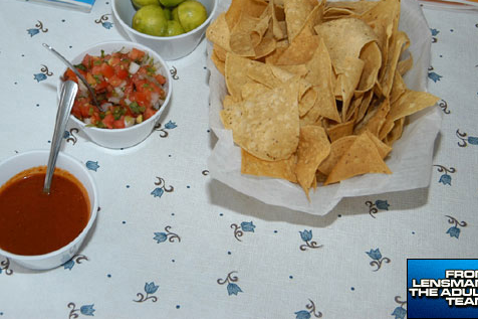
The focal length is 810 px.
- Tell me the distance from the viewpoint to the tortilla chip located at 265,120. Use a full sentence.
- The z-distance from the camera to the tortilla chip located at 265,120 is 28.3 inches.
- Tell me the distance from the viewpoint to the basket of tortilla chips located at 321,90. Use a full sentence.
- The z-distance from the camera to the basket of tortilla chips located at 321,90 is 29.3 inches.
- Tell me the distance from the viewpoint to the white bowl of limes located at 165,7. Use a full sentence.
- The z-distance from the camera to the white bowl of limes located at 165,7 is 35.3 inches.
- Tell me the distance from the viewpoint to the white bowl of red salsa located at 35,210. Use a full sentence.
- The z-distance from the camera to the white bowl of red salsa located at 35,210 is 29.5 inches.
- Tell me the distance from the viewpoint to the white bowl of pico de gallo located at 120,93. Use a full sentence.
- The z-distance from the camera to the white bowl of pico de gallo located at 120,93 is 32.1 inches.
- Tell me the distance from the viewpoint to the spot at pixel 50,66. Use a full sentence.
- The z-distance from the camera to the spot at pixel 50,66 is 34.9 inches.
